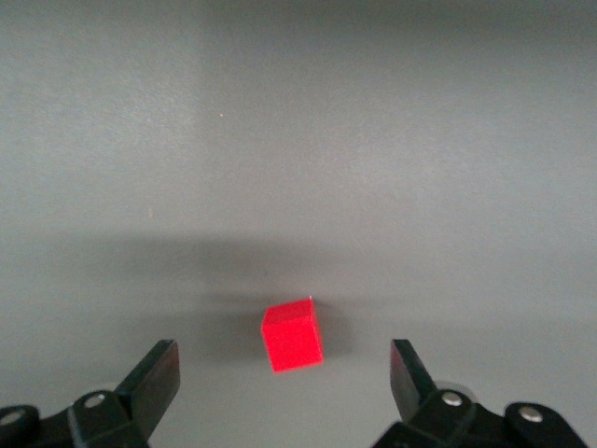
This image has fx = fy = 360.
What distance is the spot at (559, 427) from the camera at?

9.1 cm

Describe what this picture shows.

A small red cube sits on a plain grey surface, with a black gripper finger at each lower corner of the view.

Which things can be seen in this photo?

A red cube, a plain grey surface and two black gripper fingers are in view.

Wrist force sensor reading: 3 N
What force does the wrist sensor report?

The wrist sensor reports 3 N.

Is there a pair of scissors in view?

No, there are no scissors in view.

